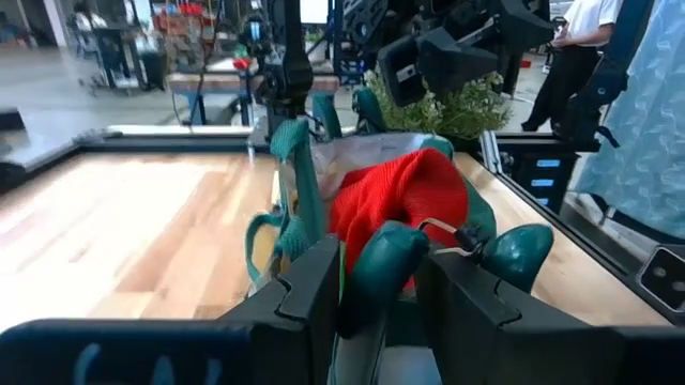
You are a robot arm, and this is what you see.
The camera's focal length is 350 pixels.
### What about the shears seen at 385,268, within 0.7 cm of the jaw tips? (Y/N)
N.

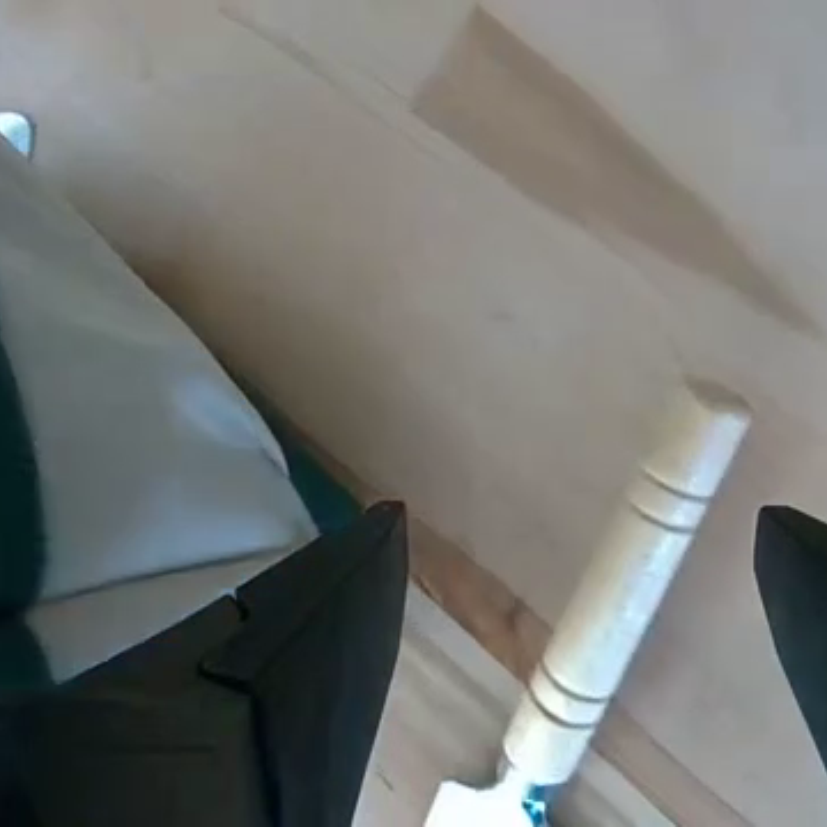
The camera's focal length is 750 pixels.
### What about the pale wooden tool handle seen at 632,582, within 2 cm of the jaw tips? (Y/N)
N.

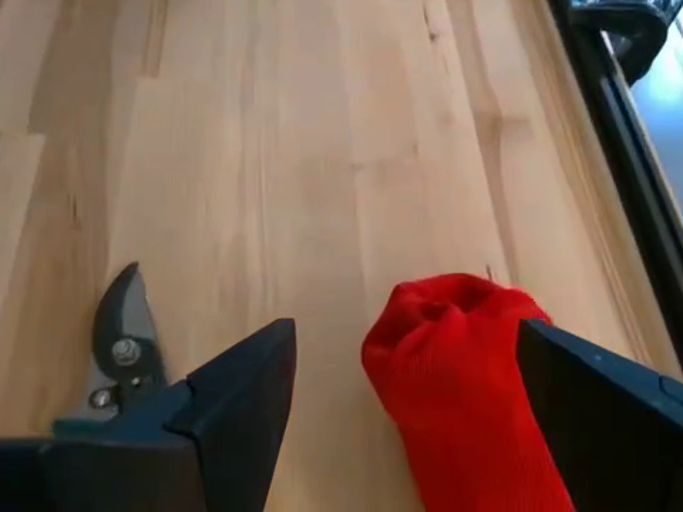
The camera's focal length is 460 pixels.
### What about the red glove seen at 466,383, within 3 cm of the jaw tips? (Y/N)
N.

